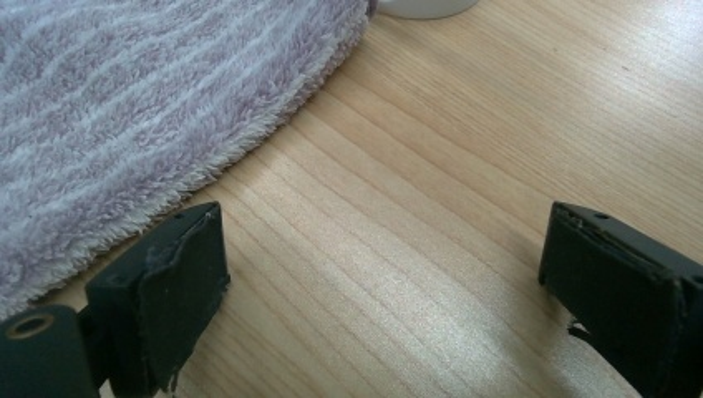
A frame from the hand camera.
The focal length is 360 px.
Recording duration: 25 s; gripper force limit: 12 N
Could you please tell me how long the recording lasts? The recording lasts 25 seconds.
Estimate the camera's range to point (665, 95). That's 5.1 inches.
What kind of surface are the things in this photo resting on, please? A light wood-grain surface
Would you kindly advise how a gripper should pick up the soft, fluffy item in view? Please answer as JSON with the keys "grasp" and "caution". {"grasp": "Pinch a fold or the edge of the fabric between the jaws and lift slowly", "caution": "Avoid dragging it or snagging its fibres"}
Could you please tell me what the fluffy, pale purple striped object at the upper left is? A towel or soft cloth
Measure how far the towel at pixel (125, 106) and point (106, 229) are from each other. I'd say 1.6 inches.
